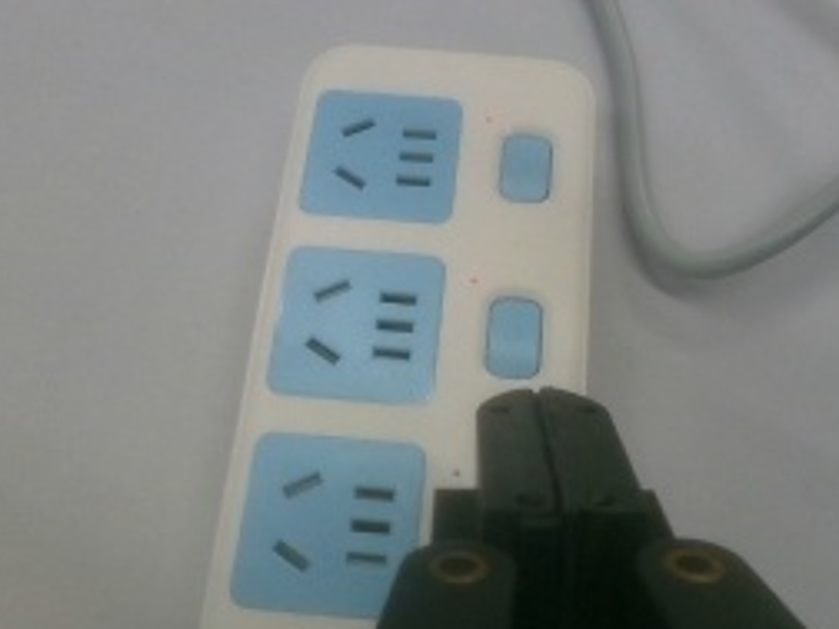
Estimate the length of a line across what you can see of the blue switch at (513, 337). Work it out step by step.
Actual span ≈ 1.1 cm
Endpoints: (487, 337), (541, 337)
Span in the image = 541 − 487 = 54 px
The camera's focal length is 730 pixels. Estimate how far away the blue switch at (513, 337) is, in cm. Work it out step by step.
Depth = focal length × actual span ÷ span in the image = 730 × 1.1 ÷ 54 = 14.9 cm
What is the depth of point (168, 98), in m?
0.20
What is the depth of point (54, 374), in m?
0.18
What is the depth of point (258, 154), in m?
0.20
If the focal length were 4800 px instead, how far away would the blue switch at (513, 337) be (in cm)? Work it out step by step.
Depth = focal length × actual span ÷ span in the image = 4800 × 1.1 ÷ 54 = 97.8 cm
